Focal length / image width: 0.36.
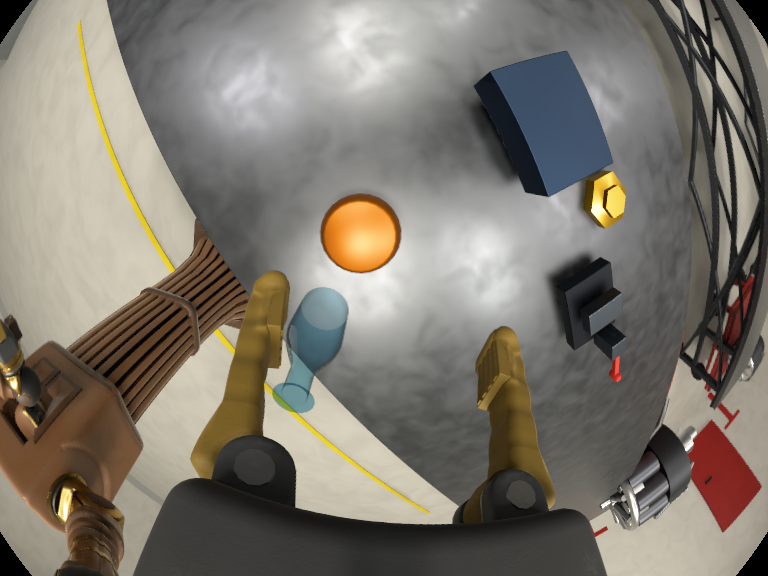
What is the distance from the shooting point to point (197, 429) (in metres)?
1.92

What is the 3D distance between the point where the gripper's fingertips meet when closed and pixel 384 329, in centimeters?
30.7

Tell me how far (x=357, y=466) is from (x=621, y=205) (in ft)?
8.18

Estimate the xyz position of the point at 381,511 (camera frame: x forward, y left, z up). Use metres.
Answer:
(2.534, 0.030, -2.690)

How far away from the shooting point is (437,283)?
16.04 inches

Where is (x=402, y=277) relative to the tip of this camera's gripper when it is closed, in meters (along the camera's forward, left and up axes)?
(0.268, -0.024, 0.033)

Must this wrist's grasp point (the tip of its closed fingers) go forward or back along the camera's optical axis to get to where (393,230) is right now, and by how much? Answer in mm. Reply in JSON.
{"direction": "forward", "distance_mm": 210}

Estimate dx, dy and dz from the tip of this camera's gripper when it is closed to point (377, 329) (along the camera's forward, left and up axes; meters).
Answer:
(0.302, 0.013, -0.049)

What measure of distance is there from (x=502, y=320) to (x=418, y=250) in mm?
194

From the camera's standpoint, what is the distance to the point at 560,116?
22.9 cm

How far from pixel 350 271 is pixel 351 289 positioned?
0.05 meters

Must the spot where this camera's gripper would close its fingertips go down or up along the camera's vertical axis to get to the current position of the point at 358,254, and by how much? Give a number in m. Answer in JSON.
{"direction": "up", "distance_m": 0.062}

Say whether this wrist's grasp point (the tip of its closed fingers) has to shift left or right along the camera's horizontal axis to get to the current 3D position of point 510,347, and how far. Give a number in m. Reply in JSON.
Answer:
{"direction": "right", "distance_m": 0.057}

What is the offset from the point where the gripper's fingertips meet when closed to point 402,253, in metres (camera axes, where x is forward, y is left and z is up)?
(0.254, -0.023, 0.067)

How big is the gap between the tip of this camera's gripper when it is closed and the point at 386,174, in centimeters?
26.9

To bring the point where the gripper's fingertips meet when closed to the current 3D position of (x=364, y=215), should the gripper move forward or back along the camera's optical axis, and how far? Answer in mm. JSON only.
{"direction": "forward", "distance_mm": 202}

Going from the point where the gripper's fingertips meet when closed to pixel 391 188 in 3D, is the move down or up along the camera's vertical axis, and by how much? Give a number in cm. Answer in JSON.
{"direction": "up", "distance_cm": 15.1}

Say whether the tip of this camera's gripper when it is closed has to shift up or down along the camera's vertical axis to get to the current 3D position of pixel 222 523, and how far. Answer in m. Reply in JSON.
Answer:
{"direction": "down", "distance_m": 0.016}

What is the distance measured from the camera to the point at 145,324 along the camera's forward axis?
568 mm

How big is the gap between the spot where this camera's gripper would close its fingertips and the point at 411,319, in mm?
301
